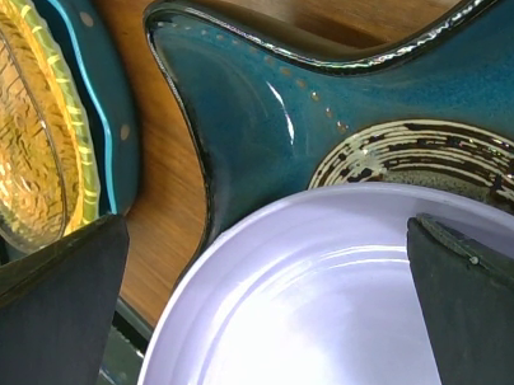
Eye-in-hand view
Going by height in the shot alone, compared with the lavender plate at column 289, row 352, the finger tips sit higher.
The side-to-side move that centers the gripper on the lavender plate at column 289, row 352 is 0.009 m right.
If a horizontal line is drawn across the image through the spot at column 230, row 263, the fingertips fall above it.
